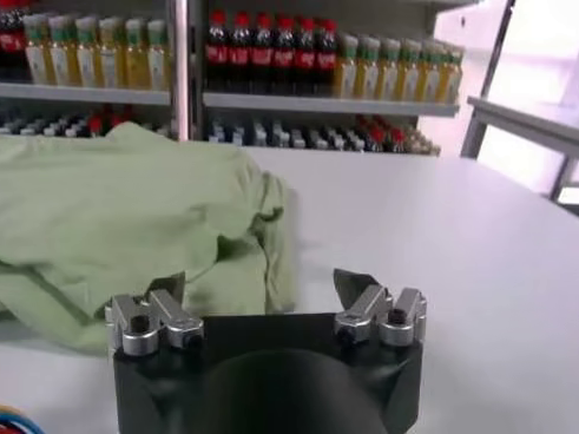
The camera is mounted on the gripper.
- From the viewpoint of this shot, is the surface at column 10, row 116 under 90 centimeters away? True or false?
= false
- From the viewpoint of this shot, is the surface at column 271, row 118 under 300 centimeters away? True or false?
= true
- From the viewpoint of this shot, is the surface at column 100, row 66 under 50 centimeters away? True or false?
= false
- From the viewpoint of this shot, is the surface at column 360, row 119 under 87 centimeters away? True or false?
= false
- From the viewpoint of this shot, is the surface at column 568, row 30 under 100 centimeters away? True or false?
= false
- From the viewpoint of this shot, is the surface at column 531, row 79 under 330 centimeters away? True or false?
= true
